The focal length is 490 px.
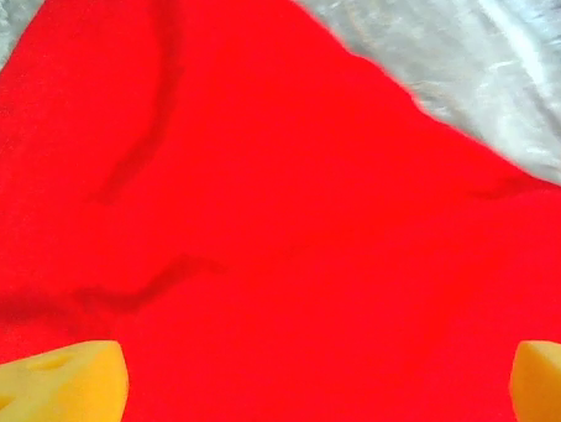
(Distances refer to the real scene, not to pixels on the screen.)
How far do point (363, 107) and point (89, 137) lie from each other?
0.139 meters

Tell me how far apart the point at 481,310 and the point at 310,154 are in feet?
0.515

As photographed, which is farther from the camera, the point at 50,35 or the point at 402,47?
the point at 402,47

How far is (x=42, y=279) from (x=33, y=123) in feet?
0.191

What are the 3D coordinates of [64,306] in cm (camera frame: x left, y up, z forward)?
(8.1, -3.6, 18.9)

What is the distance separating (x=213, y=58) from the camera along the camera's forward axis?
21.7cm

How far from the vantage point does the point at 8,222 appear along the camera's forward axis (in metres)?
0.181

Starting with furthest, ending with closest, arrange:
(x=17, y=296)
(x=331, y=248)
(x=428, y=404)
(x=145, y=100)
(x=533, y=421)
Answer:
(x=428, y=404), (x=331, y=248), (x=145, y=100), (x=17, y=296), (x=533, y=421)

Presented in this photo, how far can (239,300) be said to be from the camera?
0.726 feet

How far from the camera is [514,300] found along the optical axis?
0.321 m

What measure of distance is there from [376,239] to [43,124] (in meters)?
0.165

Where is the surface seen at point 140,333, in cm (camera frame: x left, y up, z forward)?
(5.6, -4.9, 20.2)

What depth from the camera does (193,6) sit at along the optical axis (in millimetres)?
214

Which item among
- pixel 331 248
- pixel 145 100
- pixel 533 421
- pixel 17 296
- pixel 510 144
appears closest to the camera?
pixel 533 421

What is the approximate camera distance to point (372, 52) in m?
0.266

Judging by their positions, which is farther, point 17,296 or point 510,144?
point 510,144

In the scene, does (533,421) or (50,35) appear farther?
(50,35)

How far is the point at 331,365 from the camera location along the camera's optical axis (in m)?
0.243

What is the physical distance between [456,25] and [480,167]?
0.307 ft

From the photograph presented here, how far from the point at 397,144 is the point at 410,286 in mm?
80

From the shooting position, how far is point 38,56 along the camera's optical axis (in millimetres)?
186

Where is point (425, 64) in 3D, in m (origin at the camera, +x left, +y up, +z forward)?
(-0.089, 0.089, 0.287)

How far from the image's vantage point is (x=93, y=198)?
7.64 inches
